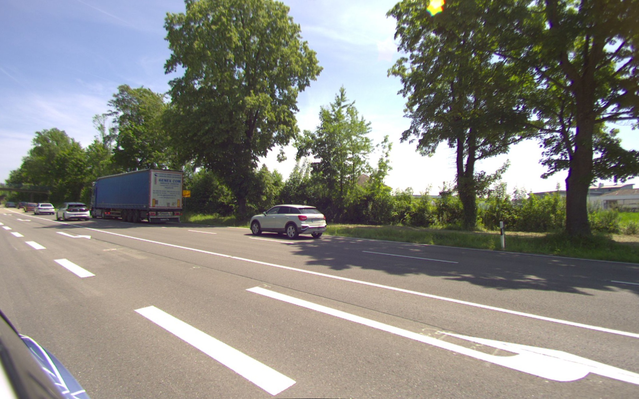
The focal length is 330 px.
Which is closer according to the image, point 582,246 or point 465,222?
point 582,246

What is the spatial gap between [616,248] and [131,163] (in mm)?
50202

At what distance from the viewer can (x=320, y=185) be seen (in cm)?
2534

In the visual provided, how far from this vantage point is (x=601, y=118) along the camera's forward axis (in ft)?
43.0

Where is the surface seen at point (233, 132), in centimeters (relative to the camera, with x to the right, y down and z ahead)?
(-621, -487, 2533)

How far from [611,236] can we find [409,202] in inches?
589

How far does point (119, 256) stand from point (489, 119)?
15380 mm

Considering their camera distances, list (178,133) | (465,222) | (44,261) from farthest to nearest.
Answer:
(178,133) → (465,222) → (44,261)

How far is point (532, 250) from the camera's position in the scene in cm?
1126

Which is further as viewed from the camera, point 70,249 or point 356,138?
point 356,138

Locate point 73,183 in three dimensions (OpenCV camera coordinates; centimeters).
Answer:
(-5593, -341, 7709)

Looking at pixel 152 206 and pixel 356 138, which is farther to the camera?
pixel 356 138

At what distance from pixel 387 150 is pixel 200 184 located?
2165 cm

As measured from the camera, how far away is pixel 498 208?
24259 mm

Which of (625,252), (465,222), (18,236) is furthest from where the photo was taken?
(465,222)

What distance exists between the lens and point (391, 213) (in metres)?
26.5

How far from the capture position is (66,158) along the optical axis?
252ft

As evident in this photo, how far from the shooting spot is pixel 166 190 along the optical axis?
2446 cm

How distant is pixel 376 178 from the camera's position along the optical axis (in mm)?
25850

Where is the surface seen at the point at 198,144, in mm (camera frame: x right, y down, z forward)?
(-8981, -4034, 25606)

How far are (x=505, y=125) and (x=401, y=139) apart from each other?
669cm

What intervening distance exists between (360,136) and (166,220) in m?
15.5

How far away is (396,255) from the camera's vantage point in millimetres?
9745
